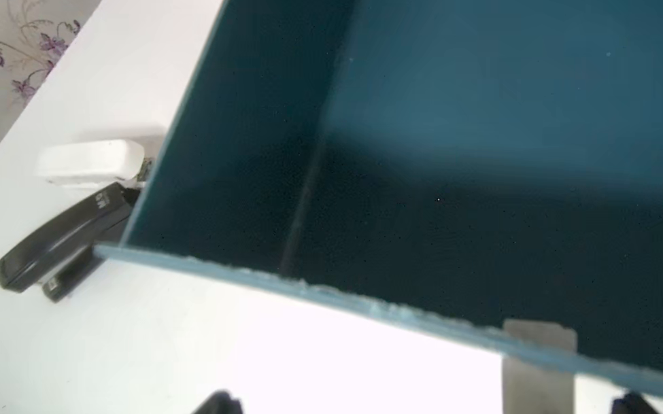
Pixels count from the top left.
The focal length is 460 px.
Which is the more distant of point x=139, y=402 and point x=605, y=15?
Point x=139, y=402 is further away.
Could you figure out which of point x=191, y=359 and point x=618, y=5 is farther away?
That's point x=191, y=359.
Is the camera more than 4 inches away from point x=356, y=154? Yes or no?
yes
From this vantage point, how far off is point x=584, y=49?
That's 4.9 inches.
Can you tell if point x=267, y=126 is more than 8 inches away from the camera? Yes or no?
no
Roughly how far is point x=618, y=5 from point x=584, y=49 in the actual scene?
Somewhere around 0.7 inches.
